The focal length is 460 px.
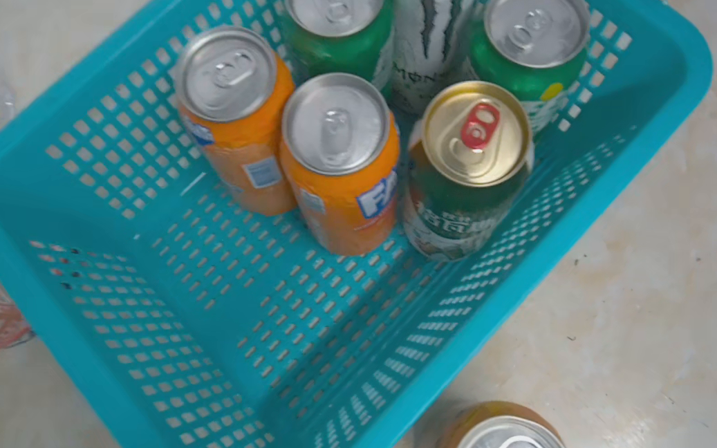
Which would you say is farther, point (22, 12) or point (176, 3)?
point (22, 12)

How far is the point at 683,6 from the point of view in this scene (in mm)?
390

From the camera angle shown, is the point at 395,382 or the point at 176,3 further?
the point at 176,3

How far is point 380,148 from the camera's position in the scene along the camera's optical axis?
232 mm

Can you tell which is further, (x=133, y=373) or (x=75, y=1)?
(x=75, y=1)

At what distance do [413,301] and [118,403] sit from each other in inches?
7.40

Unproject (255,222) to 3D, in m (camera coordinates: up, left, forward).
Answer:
(-0.001, 0.076, 0.344)

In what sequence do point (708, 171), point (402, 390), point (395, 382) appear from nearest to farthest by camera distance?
1. point (402, 390)
2. point (395, 382)
3. point (708, 171)

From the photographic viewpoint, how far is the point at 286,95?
10.07 inches

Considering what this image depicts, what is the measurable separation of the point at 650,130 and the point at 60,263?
0.32 metres

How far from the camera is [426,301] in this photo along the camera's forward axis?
1.039ft

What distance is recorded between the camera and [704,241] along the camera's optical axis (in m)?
0.33

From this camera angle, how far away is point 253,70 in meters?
0.25

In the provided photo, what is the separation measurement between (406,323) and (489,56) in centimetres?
16.2

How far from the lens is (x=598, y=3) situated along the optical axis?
277 millimetres

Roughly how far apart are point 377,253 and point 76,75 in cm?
21.1

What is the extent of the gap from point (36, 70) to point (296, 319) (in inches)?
11.71

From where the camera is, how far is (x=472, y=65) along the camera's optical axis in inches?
10.41

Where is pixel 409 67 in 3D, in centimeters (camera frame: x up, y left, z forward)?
(9.5, -3.4, 31.8)

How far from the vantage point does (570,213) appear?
0.23m

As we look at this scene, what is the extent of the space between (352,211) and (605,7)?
0.18m

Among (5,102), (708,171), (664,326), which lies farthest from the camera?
(5,102)

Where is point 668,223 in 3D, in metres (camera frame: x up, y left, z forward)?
(-0.001, -0.221, 0.337)
